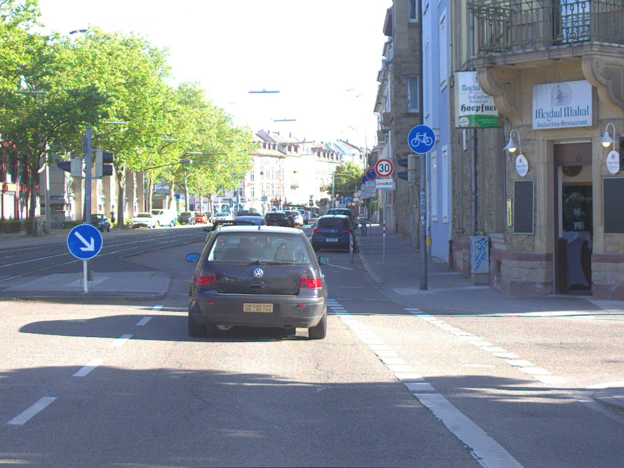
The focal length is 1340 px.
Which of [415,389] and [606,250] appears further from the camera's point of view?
[606,250]

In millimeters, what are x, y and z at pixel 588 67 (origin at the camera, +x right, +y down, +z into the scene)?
(4870, -2914, 23597)

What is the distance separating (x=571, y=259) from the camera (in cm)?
2448

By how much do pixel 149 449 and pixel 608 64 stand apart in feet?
50.3

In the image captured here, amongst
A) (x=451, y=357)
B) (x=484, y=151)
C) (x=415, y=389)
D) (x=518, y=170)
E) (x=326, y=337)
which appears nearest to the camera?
(x=415, y=389)

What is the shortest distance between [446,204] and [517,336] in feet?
90.8

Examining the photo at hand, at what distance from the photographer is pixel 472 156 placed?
34937 millimetres

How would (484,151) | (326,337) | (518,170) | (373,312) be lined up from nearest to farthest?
1. (326,337)
2. (373,312)
3. (518,170)
4. (484,151)

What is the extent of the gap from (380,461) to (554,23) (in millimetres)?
16982

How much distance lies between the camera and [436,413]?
35.0 feet

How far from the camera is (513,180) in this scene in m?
27.9

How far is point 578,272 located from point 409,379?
489 inches

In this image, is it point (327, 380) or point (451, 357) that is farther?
point (451, 357)

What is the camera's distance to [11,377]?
12318 millimetres

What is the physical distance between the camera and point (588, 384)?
12.8 m

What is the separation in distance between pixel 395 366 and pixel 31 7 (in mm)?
59803

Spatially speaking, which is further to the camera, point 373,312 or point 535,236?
point 535,236

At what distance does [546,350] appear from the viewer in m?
15.8

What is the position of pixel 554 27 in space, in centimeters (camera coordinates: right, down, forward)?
(436, -368, 2407)

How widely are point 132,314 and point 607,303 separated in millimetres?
8292

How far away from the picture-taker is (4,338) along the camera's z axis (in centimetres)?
1571

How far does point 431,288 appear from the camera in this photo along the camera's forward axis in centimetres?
2874

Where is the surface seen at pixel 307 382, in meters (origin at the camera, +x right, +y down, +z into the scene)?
(-0.04, 1.38, 12.47)
